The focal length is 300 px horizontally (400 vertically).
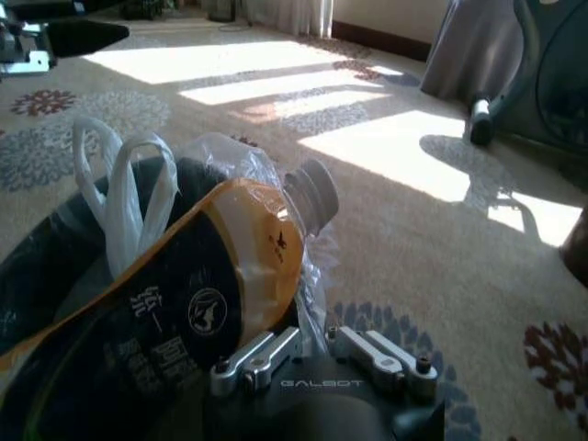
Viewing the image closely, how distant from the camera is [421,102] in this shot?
5.116ft

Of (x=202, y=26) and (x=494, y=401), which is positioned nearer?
(x=494, y=401)

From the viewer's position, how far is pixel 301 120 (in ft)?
4.197

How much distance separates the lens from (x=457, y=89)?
5.312 ft

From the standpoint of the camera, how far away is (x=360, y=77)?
68.59 inches

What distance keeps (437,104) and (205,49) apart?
4.492 feet

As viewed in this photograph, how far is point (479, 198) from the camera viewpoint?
3.290ft

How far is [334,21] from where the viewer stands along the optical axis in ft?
7.541

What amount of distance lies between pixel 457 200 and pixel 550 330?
39.8 cm

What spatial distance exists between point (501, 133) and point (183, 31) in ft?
6.498

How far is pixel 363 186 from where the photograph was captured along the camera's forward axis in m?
0.992

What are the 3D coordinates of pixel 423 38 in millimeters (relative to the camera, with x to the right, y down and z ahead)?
(876, -1000, 2089)

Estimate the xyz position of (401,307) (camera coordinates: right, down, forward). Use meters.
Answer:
(0.236, 0.135, 0.681)

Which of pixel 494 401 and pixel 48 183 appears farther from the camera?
pixel 48 183

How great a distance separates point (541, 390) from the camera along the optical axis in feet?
1.895

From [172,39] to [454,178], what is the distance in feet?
5.794

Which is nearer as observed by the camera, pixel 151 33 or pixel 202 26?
pixel 151 33
